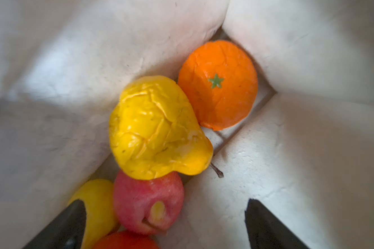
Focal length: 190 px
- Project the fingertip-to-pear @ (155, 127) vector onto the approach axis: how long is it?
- Around 3.3 cm to go.
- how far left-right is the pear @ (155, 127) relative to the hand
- Best guess: 0.4 cm to the left.
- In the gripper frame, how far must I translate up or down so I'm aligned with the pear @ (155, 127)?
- Approximately 2.5 cm up.
